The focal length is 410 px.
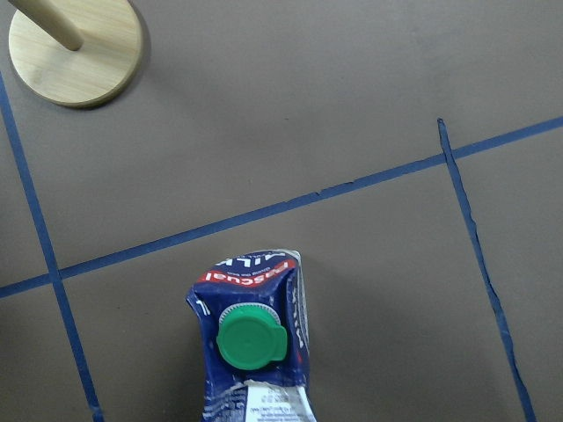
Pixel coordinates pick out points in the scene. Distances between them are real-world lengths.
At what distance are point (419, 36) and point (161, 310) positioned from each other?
369 millimetres

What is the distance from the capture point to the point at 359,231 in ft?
1.310

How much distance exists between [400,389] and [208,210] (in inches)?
10.00

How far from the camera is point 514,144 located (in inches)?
15.88

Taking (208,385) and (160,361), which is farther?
(160,361)

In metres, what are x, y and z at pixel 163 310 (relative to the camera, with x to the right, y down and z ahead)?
(-0.114, 0.094, 0.394)

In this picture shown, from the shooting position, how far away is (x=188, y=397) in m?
0.393

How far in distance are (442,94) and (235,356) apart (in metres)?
0.329

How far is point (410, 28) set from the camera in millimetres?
404

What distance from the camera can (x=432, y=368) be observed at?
39.7cm

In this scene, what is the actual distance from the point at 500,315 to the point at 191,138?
348 millimetres

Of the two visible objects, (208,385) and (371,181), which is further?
(371,181)

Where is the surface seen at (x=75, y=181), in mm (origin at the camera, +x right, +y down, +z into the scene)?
(-200, -31, 395)

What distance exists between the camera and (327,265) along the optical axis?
398 millimetres

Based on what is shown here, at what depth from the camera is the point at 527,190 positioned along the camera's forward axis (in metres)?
0.403

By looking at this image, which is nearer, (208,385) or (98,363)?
(208,385)

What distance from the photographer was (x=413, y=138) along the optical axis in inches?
15.82

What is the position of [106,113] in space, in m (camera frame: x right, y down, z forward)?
(-0.171, -0.097, 0.397)

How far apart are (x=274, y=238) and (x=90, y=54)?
247 millimetres

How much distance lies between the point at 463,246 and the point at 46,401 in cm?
43.0

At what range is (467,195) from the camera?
1.318 ft
